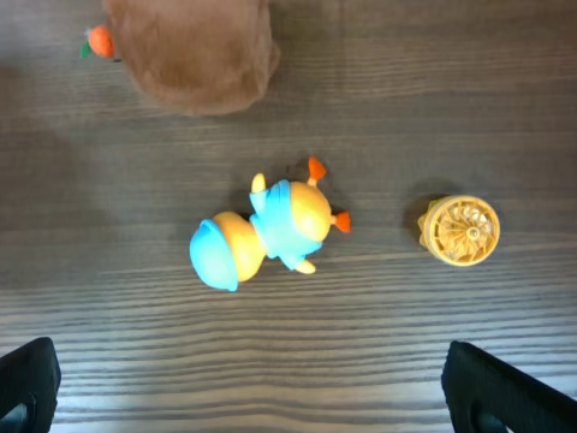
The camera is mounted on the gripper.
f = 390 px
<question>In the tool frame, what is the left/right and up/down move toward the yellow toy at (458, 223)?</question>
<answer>right by 0.144 m and down by 0.048 m</answer>
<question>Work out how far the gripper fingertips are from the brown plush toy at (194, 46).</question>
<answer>0.175 m</answer>
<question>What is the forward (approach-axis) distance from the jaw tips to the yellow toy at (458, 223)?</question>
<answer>0.177 m</answer>
